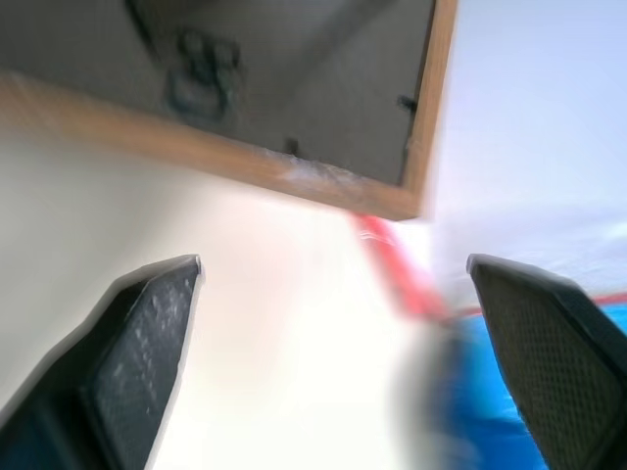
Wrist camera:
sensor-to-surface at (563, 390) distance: 65mm
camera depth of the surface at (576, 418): 63mm
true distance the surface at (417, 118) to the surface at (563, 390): 105mm
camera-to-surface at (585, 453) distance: 62mm
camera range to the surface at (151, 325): 72mm
